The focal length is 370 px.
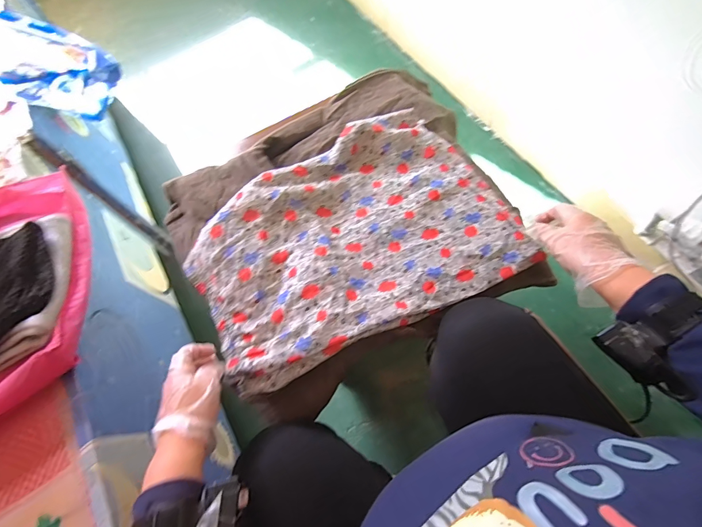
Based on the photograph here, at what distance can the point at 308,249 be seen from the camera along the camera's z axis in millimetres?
559

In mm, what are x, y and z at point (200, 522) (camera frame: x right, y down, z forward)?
(-135, 232, 331)

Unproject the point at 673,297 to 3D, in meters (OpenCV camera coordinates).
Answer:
(0.334, 0.035, 0.384)

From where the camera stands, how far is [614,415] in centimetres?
41.8

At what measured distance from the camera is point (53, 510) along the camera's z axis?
42.8 centimetres

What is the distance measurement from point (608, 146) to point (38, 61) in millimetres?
1351

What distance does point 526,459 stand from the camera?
0.274 metres

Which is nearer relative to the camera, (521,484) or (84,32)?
(521,484)

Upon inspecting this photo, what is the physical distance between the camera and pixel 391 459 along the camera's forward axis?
2.793 ft

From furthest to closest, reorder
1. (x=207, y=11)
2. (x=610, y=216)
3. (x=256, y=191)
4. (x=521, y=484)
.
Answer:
(x=207, y=11), (x=610, y=216), (x=256, y=191), (x=521, y=484)

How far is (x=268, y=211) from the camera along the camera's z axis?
58.0 cm

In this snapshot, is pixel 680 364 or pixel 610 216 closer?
pixel 680 364

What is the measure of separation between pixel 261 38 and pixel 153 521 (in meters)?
1.755

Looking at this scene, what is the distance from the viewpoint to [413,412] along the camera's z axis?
869mm

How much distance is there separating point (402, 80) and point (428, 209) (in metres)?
0.323

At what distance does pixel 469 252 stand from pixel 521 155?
71.0cm

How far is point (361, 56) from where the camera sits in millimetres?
1394

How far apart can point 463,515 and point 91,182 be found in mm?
994

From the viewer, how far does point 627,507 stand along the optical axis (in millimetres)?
209

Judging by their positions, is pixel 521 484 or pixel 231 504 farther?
pixel 231 504

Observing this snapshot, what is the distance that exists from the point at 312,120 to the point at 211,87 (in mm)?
1009

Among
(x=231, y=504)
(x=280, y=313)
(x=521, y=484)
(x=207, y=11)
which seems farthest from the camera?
(x=207, y=11)

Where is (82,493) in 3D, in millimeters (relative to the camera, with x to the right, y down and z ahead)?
(-319, 274, 439)
